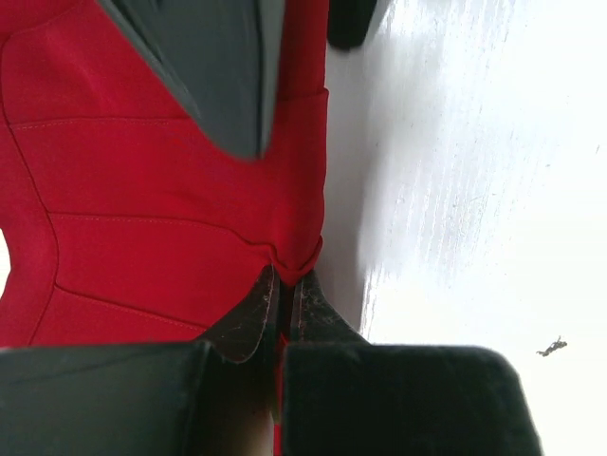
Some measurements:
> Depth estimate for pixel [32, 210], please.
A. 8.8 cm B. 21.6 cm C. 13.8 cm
B.
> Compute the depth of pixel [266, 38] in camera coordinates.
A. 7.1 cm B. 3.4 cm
A.
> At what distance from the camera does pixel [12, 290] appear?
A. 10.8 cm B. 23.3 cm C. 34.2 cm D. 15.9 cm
B.
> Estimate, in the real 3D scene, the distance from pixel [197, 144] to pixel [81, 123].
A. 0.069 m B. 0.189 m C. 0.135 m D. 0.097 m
A.
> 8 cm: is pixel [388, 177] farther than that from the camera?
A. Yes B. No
A.
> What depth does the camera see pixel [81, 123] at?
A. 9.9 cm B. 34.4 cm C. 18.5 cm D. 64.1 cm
C.
